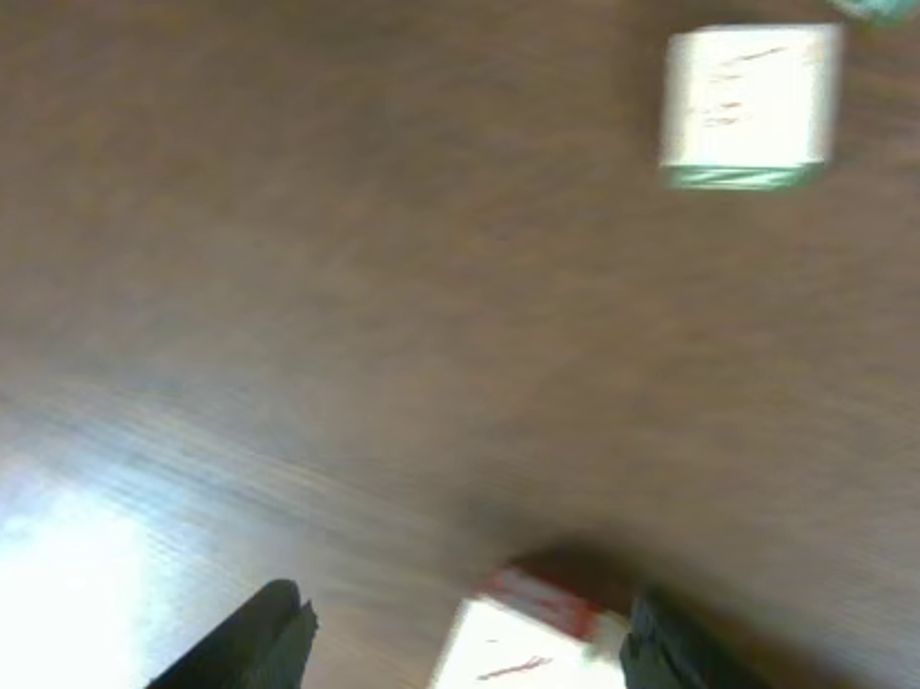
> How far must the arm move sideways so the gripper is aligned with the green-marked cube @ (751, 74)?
65 millimeters to the right.
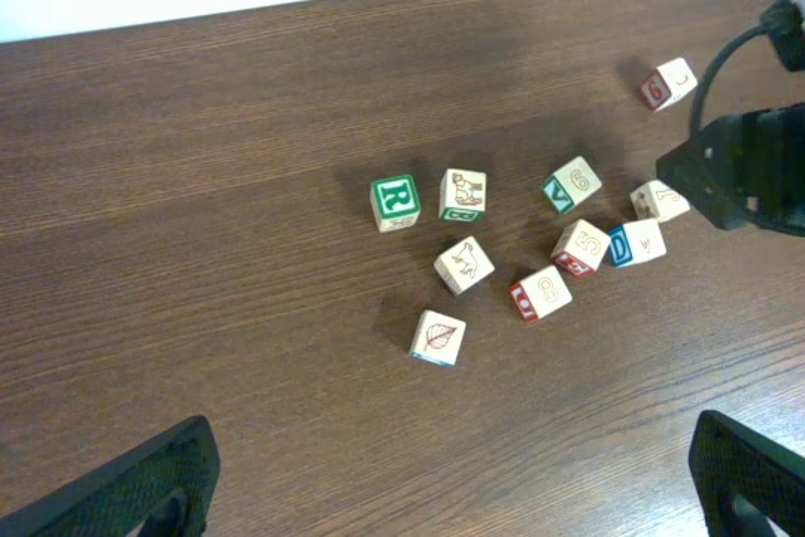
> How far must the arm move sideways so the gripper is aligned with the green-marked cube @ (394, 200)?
45 millimeters to the left.
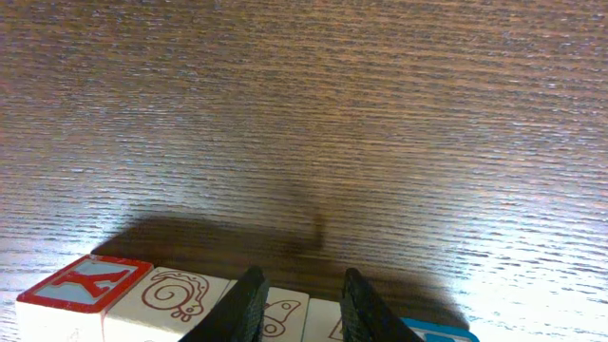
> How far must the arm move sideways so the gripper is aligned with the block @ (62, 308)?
74 millimeters to the left.
